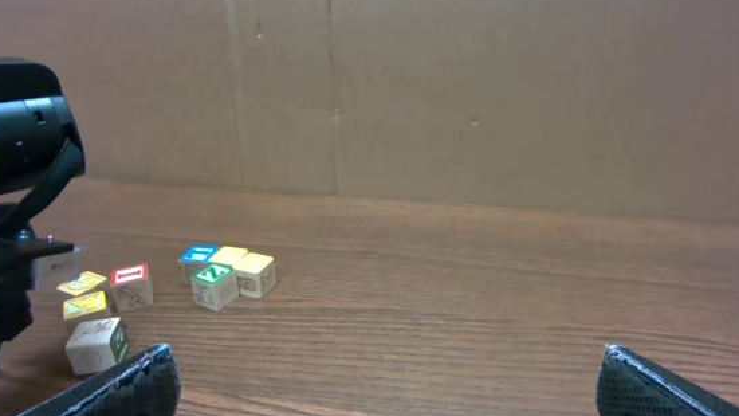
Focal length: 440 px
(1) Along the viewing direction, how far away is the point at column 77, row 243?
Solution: Approx. 532 millimeters.
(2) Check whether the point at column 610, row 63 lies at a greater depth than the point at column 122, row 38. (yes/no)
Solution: No.
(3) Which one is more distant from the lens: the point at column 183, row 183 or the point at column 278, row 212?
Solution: The point at column 183, row 183.
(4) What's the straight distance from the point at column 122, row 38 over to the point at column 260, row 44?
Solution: Approx. 209 millimeters.
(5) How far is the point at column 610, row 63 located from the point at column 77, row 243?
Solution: Approx. 674 millimeters.
